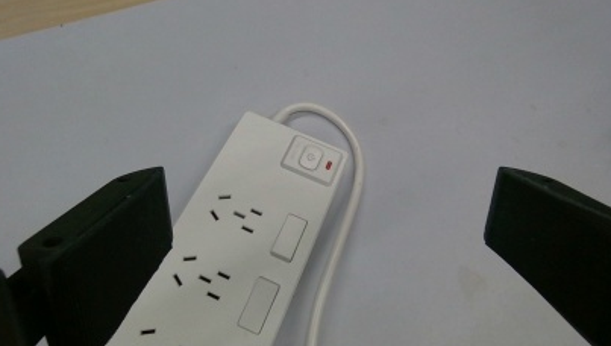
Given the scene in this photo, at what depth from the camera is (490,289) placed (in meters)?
0.233

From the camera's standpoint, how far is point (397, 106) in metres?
0.293

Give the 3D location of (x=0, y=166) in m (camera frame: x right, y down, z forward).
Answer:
(-0.220, -0.005, 0.236)

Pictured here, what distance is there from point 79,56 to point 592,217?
352 millimetres

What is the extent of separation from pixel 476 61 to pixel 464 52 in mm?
15

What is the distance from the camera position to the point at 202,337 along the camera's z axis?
0.181 m

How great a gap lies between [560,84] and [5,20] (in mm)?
536

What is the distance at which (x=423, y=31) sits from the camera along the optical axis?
1.109 ft

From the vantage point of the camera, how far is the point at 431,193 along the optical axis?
0.260 meters

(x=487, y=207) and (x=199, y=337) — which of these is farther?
(x=487, y=207)

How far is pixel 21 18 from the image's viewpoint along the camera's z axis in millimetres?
307

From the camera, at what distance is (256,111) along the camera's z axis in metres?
0.277

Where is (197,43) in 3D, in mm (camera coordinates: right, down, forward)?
(-99, -119, 302)

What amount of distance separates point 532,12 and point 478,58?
0.116 metres

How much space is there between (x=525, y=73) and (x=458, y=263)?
219 mm

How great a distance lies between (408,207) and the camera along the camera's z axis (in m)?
0.253

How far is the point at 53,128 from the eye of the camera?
253 mm

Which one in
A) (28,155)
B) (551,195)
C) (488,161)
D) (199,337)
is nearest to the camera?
(551,195)

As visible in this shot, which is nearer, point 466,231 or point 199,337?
point 199,337

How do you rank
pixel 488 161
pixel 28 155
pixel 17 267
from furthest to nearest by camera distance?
pixel 488 161
pixel 28 155
pixel 17 267

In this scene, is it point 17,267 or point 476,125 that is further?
point 476,125

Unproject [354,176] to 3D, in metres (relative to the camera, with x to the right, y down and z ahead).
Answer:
(0.037, 0.003, 0.255)

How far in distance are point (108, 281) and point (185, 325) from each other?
0.136m
